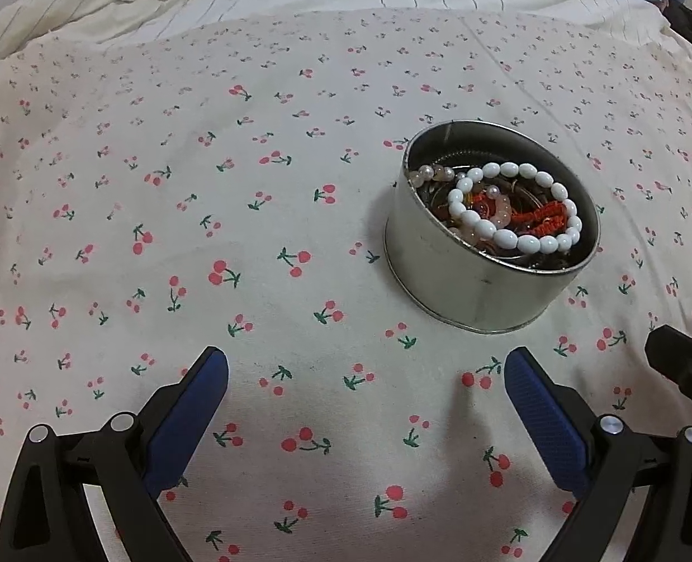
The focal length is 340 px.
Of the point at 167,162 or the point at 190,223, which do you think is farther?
the point at 167,162

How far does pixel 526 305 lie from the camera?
5.08 inches

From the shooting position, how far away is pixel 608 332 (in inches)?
5.51

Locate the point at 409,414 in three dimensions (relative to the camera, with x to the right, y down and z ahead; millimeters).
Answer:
(25, 54, 129)

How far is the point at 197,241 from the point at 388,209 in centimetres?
10.3

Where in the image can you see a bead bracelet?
(516, 206)

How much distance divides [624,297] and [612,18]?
0.713m

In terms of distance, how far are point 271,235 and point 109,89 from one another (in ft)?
0.948

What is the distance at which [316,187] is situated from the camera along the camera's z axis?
183 mm

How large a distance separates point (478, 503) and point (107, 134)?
0.328m

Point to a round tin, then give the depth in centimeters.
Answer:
[478, 281], 12.0 centimeters

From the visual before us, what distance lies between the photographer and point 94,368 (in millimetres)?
140

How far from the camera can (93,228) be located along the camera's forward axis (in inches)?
6.83

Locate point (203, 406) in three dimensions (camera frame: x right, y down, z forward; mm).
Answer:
(-43, 38, 92)

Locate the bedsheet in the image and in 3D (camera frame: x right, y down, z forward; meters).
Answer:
(199,225), at (-0.080, -0.029, 0.173)

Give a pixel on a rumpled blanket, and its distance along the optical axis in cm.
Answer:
[236, 0], 40.1 cm

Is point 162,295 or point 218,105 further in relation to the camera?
point 218,105

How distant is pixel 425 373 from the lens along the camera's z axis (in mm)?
137

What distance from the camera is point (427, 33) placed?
30.5 cm

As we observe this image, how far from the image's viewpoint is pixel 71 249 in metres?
0.166

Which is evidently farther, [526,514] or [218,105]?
[218,105]
